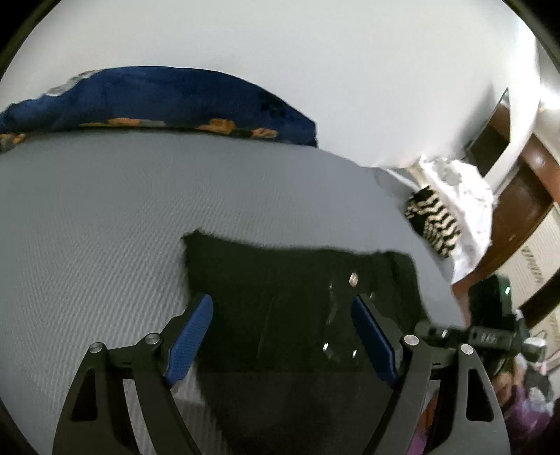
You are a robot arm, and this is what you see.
Question: How far away from the viewer does point (159, 239) sit?
A. 0.191 meters
B. 0.069 meters
C. 0.114 meters
Answer: A

Question: Is point (244, 396) nearer the camera than point (411, 72), or is it the reverse?
A. point (244, 396)
B. point (411, 72)
Answer: A

Question: From where the camera is, is point (126, 103) the more distant one compared to point (286, 74)?
A. Yes
B. No
Answer: B

Question: Tell me if point (239, 163) is nearer to the camera than 0.7 meters.
A. No
B. Yes
Answer: B

